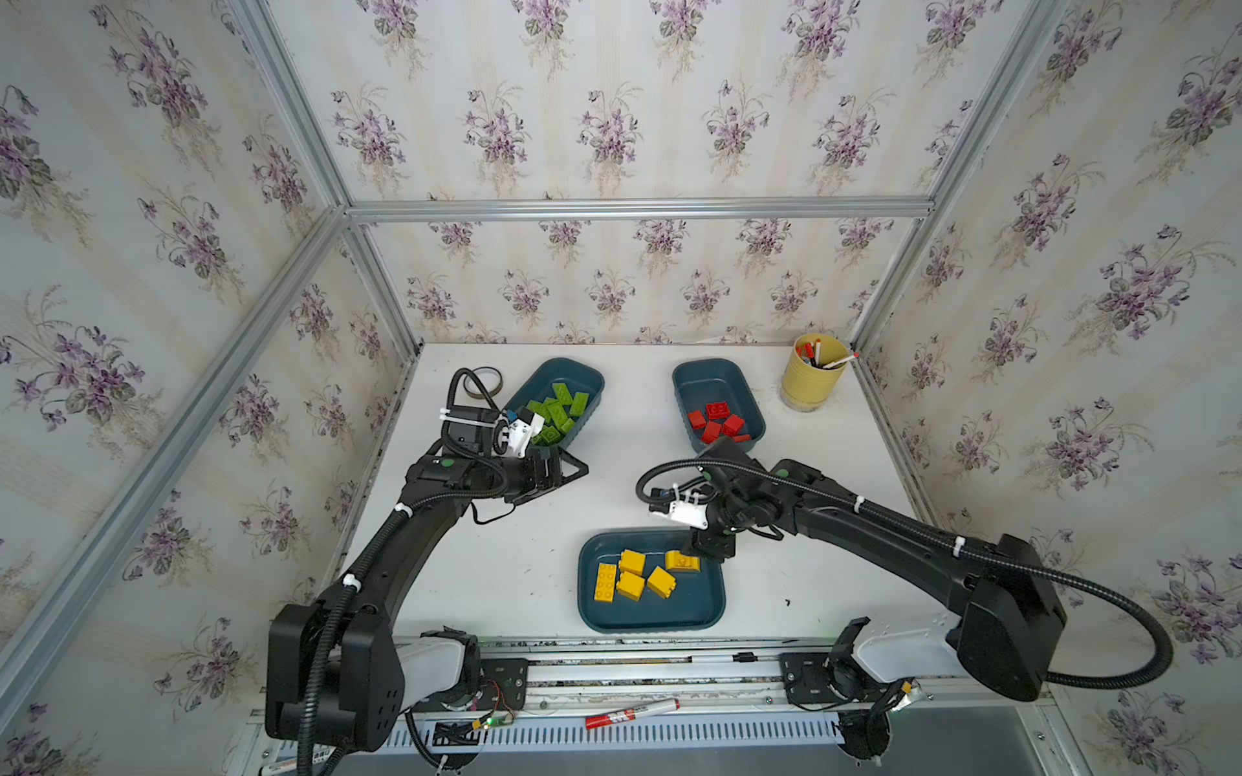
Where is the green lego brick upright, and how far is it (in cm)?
(577, 406), 109.5 cm
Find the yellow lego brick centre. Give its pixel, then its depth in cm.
(632, 560), 85.1 cm
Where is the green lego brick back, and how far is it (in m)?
(561, 390), 1.122 m
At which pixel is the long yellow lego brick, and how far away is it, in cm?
(606, 575), 84.7 cm
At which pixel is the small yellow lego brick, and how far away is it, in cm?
(631, 585), 82.2 cm
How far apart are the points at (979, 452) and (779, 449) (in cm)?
36.4
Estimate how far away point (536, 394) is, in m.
1.11
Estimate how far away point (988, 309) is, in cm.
86.8
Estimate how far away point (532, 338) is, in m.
1.25
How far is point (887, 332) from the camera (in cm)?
119.4
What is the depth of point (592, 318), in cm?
121.3
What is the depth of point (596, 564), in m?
0.85
